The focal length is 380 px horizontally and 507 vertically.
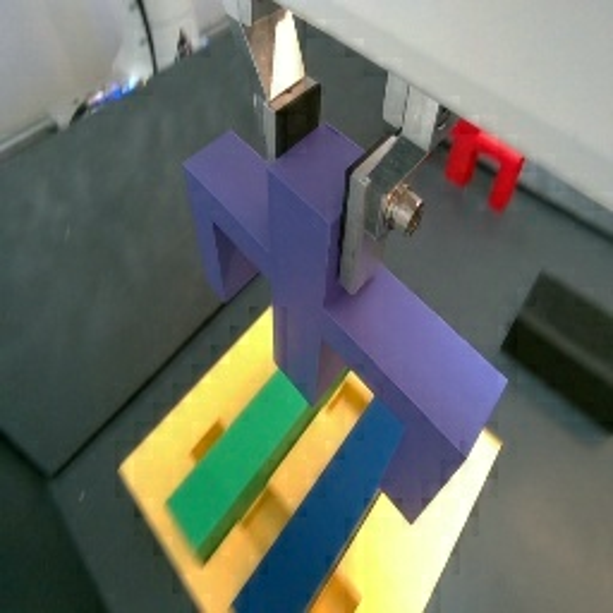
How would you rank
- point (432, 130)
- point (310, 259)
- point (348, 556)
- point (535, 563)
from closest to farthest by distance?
1. point (432, 130)
2. point (310, 259)
3. point (348, 556)
4. point (535, 563)

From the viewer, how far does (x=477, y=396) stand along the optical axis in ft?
0.440

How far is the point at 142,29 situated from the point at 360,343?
0.538 m

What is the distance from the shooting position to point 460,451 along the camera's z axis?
12.5cm

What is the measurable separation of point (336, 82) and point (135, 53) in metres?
0.297

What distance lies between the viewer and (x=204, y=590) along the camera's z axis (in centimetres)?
27.1

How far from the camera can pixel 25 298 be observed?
0.350 m

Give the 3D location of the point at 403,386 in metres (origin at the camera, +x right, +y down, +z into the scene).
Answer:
(0.038, 0.021, 0.135)

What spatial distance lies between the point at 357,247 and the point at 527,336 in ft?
1.155

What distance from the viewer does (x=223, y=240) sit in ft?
0.677

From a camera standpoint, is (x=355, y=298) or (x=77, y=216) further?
(x=77, y=216)

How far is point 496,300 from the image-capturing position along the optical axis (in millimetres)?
463

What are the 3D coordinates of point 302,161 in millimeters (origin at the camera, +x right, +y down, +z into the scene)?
(1, -40, 136)

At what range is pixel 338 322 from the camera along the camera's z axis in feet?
0.481

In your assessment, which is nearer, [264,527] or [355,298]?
[355,298]

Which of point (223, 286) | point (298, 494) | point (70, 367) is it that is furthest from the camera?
point (70, 367)

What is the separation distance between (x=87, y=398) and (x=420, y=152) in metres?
0.381

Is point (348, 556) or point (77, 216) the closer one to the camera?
point (348, 556)

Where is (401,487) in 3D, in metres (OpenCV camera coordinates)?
(0.047, 0.062, 0.172)

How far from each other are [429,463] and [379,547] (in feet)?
0.548

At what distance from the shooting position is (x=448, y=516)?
0.959 ft

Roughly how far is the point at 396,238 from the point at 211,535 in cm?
37.4

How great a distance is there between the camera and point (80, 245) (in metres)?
0.376
